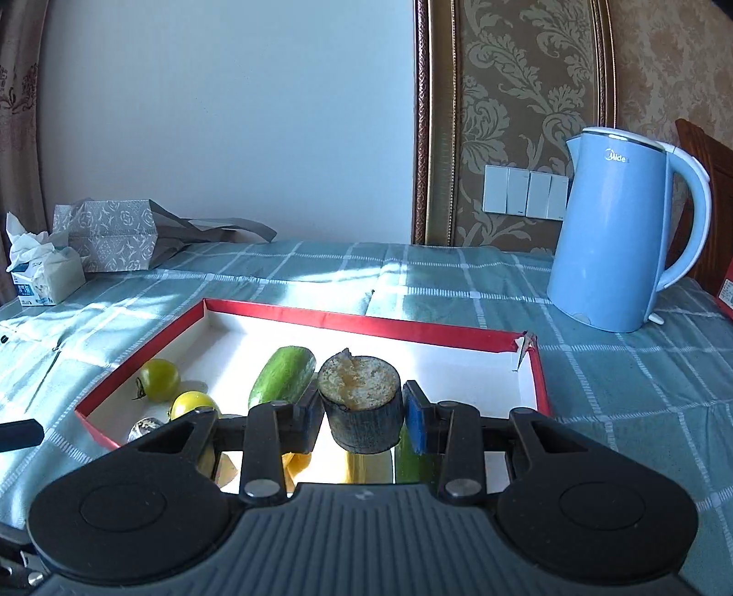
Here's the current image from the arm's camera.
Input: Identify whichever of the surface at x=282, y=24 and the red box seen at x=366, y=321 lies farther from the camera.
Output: The surface at x=282, y=24 is deeper.
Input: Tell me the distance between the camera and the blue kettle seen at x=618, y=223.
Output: The camera is 29.6 cm from the blue kettle seen at x=618, y=223.
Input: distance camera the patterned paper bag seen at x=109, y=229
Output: The camera is 46.6 cm from the patterned paper bag seen at x=109, y=229.
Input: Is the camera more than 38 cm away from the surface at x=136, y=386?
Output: nope
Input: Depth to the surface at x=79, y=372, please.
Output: About 25.6 cm from the camera.
